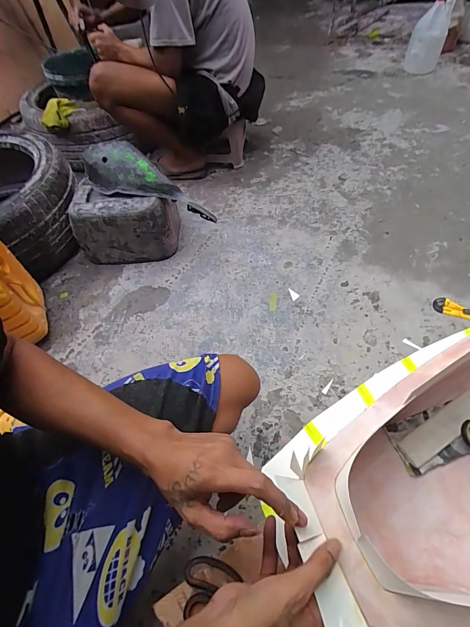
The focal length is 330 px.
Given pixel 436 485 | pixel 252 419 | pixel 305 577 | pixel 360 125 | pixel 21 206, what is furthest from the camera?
pixel 360 125

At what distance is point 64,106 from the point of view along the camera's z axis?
1285 mm

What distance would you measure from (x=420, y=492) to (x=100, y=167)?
1088mm

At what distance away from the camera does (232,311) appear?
0.974 m

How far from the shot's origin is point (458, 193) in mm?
1218

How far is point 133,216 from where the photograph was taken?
97.0 centimetres

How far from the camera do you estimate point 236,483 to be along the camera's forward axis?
0.947 ft

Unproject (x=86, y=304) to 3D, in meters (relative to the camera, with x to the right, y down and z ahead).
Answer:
(-0.464, -0.029, 1.020)

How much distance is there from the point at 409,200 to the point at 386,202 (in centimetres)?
8.3

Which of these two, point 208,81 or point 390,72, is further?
point 390,72

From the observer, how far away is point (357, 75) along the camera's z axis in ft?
6.316

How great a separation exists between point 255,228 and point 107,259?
1.721 ft

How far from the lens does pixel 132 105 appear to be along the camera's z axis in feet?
3.741

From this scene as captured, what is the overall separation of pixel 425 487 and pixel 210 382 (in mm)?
323

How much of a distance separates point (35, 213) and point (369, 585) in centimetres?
111.4

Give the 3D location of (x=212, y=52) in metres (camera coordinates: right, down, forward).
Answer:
(-0.074, -0.858, 1.069)

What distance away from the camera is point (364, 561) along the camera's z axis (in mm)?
325

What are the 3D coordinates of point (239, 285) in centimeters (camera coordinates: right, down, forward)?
(1.3, -8.7, 102.8)

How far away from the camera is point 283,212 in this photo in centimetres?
122.8

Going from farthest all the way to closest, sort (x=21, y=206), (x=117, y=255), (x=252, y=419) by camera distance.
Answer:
(x=117, y=255) → (x=21, y=206) → (x=252, y=419)

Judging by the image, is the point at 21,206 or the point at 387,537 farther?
the point at 21,206

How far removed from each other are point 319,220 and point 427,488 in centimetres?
94.4

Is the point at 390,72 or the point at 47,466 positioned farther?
the point at 390,72
